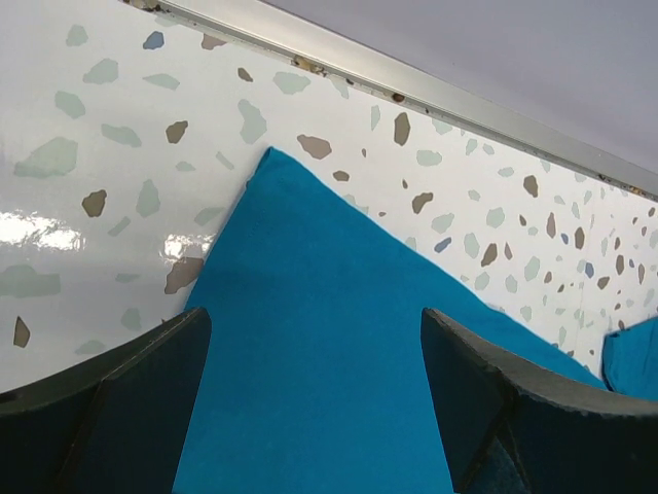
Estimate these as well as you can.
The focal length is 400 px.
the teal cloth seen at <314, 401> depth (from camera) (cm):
22.9
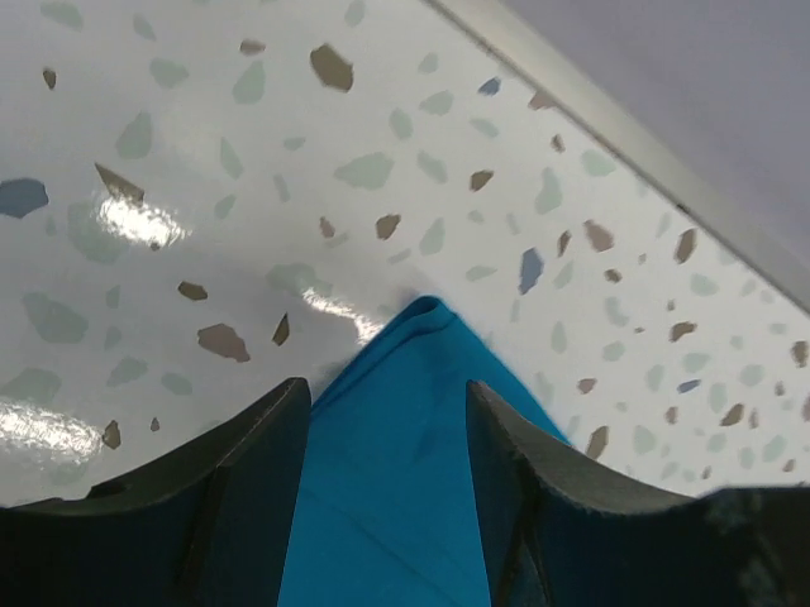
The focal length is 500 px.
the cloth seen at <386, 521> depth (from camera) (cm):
21.7
